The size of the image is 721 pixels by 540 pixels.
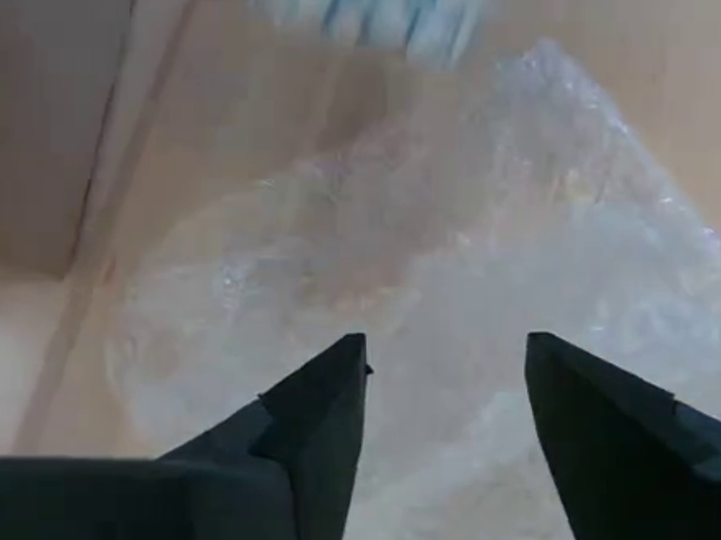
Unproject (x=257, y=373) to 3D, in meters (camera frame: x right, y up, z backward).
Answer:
(-0.040, -0.040, -0.210)

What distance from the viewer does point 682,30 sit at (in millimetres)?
189

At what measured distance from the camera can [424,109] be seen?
0.215m

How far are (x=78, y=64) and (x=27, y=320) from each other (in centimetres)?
12.2

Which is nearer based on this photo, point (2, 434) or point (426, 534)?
point (426, 534)

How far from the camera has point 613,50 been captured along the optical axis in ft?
0.641

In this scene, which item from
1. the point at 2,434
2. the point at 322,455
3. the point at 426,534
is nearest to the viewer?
the point at 322,455

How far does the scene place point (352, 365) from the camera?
89 mm

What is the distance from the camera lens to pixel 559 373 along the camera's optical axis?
81 mm

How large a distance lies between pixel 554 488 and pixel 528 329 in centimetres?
10.8

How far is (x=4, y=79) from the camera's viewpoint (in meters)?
0.218

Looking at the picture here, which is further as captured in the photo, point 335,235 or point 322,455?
point 335,235

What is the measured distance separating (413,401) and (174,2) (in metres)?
0.234

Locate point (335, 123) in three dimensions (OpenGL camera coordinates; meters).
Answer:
(-0.010, 0.062, -0.227)

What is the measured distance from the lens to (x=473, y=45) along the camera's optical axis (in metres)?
0.215

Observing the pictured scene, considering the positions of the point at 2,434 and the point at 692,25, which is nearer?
the point at 692,25

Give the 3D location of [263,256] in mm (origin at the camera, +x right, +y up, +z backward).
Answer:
(-40, 5, -222)

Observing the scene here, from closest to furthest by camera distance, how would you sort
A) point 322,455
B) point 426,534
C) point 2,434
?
point 322,455, point 426,534, point 2,434

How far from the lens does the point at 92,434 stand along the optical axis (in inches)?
8.93

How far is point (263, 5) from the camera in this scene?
25.6 centimetres

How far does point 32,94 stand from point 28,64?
0.040ft

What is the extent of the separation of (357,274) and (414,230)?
0.028 metres

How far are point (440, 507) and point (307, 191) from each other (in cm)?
13.1
